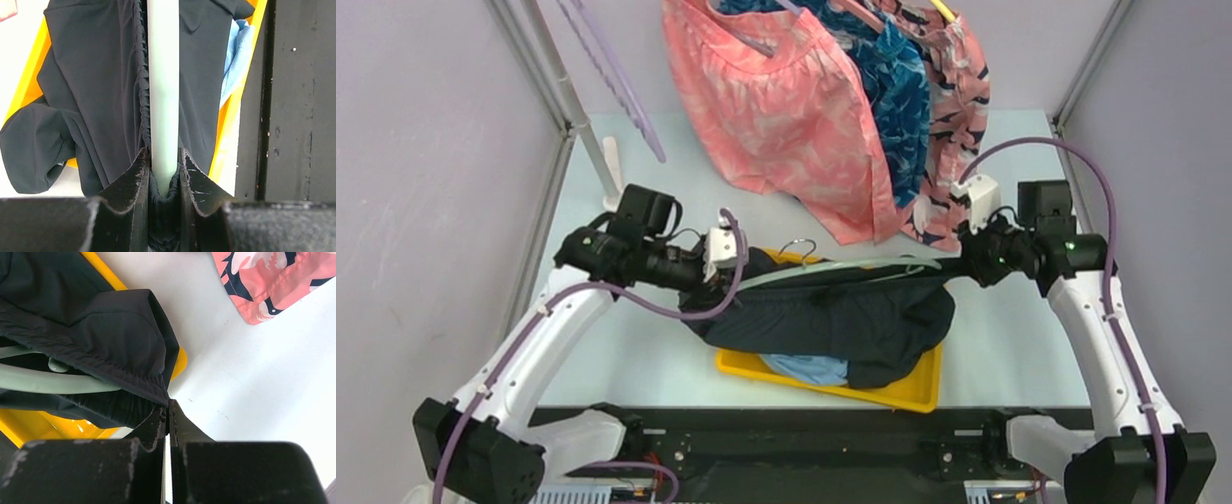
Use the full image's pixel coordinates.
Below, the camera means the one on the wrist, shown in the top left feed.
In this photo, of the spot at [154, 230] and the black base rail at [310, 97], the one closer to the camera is the spot at [154, 230].
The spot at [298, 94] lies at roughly 14.1 inches from the camera.
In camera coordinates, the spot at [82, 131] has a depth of 9.4 inches.
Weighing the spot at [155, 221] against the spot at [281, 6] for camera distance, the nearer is the spot at [155, 221].
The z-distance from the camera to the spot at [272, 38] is 14.5 inches.
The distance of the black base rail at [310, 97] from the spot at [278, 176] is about 4.8 inches.
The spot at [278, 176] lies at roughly 13.7 inches from the camera.
